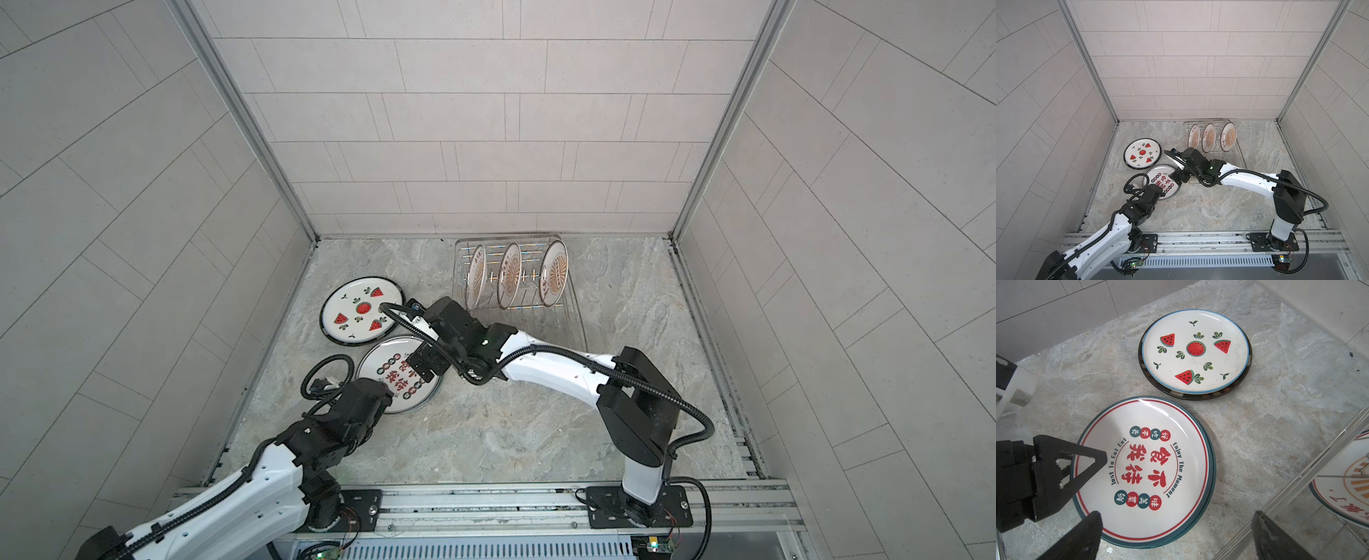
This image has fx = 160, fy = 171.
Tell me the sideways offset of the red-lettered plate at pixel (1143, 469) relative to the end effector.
0.041 meters to the left, roughly.
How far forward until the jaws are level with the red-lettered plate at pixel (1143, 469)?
Something like 0.125 meters.
